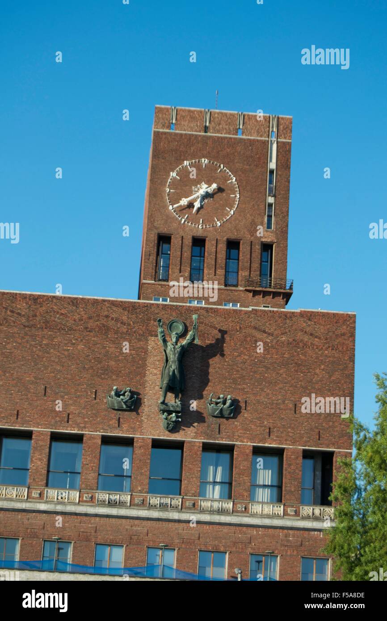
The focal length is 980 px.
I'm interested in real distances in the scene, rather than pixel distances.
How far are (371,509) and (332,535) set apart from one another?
3.23 meters

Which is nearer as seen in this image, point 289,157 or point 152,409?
point 152,409

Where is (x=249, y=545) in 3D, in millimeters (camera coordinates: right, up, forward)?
(3173, -13392, 55906)

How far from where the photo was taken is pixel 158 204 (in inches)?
2699

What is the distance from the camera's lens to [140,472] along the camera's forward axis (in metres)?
57.0

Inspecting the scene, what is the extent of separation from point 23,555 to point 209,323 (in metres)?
17.5

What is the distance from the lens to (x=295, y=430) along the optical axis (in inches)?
2280

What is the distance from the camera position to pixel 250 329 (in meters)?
60.1

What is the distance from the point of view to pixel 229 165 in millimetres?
69125

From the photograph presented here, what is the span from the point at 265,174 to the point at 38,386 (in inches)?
909

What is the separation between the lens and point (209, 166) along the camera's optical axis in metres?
69.1

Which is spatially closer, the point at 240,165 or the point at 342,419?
the point at 342,419

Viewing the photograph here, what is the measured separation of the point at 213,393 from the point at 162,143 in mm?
20730

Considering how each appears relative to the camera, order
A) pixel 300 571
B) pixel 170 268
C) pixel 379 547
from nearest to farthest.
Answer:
pixel 379 547 → pixel 300 571 → pixel 170 268

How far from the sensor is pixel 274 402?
192 ft

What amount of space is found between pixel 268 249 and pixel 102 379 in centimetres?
1745

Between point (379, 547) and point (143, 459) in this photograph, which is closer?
point (379, 547)

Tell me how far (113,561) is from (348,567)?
14048mm

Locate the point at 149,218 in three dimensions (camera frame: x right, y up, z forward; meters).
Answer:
(-3.07, 6.44, 68.38)

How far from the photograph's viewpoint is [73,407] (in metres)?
57.7

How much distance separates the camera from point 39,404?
189ft

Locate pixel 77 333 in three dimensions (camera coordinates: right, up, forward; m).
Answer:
(-6.97, -1.42, 59.16)

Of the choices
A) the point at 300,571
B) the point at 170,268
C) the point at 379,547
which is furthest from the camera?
the point at 170,268
